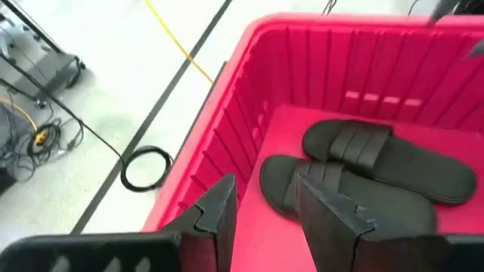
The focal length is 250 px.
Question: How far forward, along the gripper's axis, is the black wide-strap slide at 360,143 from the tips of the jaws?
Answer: ~26.9cm

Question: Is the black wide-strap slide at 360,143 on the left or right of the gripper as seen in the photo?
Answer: right

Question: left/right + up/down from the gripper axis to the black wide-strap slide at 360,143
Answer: 17.6cm to the right, 8.6cm down

